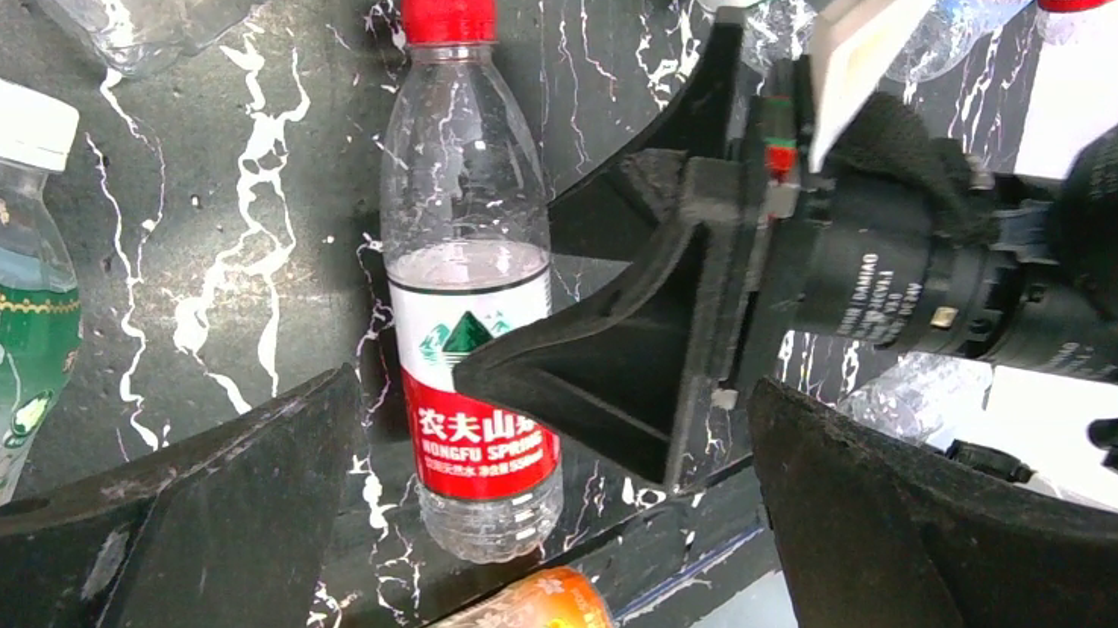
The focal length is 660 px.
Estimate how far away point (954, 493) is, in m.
0.077
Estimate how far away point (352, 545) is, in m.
0.297
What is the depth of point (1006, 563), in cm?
6.1
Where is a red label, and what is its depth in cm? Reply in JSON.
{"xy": [487, 452], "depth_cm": 25.3}
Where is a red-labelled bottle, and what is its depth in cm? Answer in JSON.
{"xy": [464, 187], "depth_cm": 22.4}
